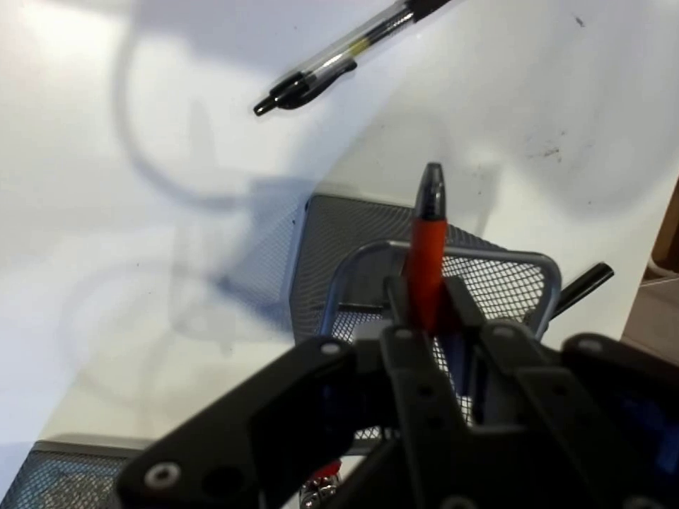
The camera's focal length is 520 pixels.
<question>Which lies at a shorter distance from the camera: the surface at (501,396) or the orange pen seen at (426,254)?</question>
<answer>the surface at (501,396)</answer>
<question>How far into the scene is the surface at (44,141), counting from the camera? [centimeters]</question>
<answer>23.9 cm</answer>
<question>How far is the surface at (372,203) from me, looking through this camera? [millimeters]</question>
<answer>281 mm</answer>
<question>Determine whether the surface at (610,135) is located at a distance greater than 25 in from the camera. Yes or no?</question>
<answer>no</answer>
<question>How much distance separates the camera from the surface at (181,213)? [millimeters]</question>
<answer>269 mm</answer>
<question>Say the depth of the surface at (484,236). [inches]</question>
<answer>12.7 in</answer>
